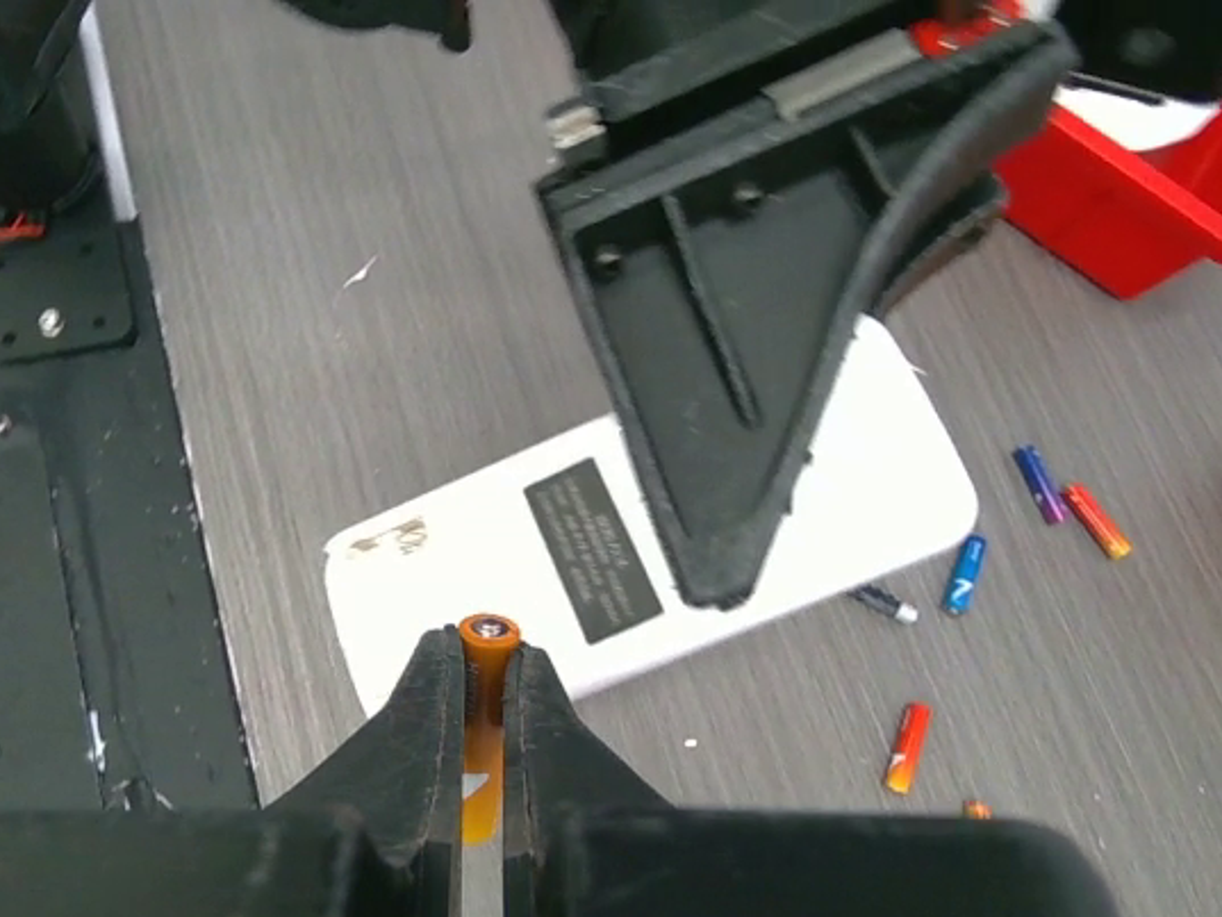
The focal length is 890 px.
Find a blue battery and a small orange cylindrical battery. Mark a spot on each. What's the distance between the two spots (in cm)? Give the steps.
Blue battery: at (963, 579), depth ≈ 43.5 cm
Small orange cylindrical battery: at (913, 733), depth ≈ 41.1 cm
Offset across the image ≈ 7.9 cm
Depth offset = 43.5 − 41.1 = 2.4 cm
Straight-line distance = √(offset across the image² + depth offset²) = √(7.9² + 2.4²) = 8.3 cm
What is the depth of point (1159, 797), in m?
0.428
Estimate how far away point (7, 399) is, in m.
0.403
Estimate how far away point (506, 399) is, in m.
0.438
